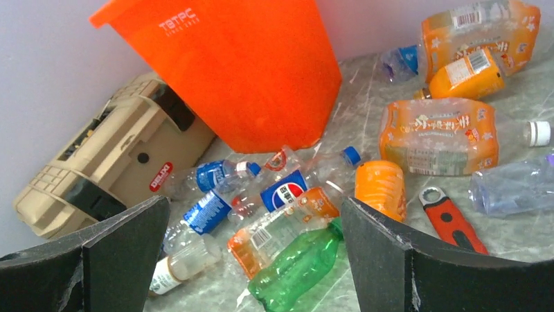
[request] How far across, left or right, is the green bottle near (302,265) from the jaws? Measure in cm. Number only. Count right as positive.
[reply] 5.2
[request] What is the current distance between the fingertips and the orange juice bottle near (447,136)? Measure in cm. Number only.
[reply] 35.7
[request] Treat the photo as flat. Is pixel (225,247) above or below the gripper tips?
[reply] below
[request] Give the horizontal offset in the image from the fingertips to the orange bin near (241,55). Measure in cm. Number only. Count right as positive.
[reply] -3.2
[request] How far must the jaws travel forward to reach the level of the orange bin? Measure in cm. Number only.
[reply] 33.4
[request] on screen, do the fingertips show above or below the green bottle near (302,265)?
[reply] above
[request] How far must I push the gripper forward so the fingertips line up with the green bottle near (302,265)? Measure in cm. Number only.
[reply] 6.8
